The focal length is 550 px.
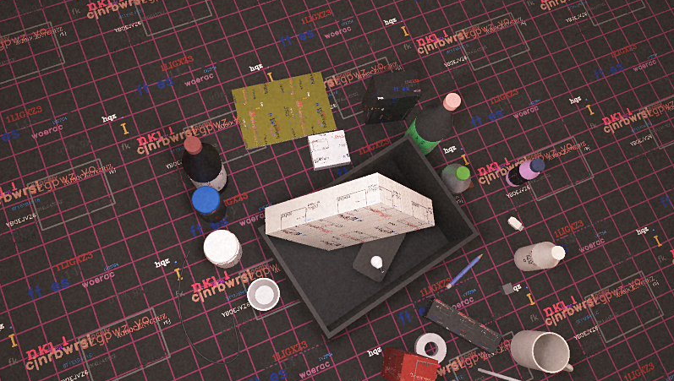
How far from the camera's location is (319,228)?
3.441 ft

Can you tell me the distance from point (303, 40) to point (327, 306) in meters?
0.66

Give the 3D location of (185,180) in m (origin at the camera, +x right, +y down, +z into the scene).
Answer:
(-0.354, -0.024, 1.276)

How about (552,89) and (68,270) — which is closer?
(68,270)

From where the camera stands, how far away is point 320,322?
1.08 m

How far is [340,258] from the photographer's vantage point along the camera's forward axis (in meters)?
1.27

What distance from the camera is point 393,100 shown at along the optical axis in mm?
1206

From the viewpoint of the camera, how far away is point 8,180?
1234mm

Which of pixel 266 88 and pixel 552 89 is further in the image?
pixel 552 89

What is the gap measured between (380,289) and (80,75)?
871 mm

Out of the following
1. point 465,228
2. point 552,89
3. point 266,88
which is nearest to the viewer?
point 465,228

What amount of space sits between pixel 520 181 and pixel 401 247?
32.6cm

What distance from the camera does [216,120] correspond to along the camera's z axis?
131.4 centimetres

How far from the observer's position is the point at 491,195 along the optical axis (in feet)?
4.42

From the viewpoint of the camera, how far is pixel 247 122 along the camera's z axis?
1.31 metres

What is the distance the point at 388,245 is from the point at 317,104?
39.5cm

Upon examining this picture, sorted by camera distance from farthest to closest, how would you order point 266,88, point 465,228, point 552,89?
point 552,89 > point 266,88 > point 465,228

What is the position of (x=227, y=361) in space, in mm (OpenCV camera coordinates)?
(-242, 377, 1200)

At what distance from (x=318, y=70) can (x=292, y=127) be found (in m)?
0.17

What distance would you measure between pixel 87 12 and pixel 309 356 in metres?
0.98

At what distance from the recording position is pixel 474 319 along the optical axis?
1244 millimetres

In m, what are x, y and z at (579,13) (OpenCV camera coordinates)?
(0.652, -0.477, 1.482)
